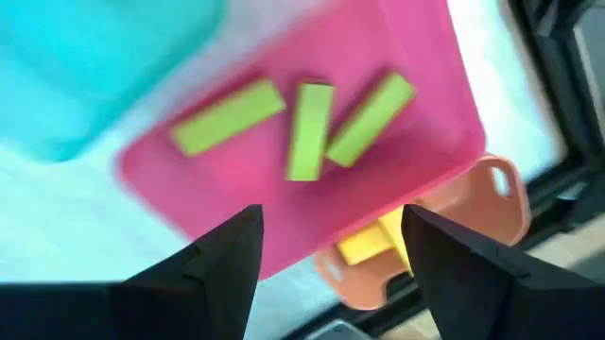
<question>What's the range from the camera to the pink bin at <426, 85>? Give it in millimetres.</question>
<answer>212 mm</answer>
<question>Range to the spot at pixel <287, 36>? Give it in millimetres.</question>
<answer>198 mm</answer>
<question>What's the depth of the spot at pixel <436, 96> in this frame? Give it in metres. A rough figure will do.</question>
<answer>0.21 m</answer>
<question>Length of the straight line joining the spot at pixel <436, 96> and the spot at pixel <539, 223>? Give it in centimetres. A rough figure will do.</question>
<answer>21 cm</answer>
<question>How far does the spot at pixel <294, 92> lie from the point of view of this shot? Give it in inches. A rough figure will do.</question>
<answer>9 in</answer>
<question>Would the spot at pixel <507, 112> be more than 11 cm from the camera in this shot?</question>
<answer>yes</answer>
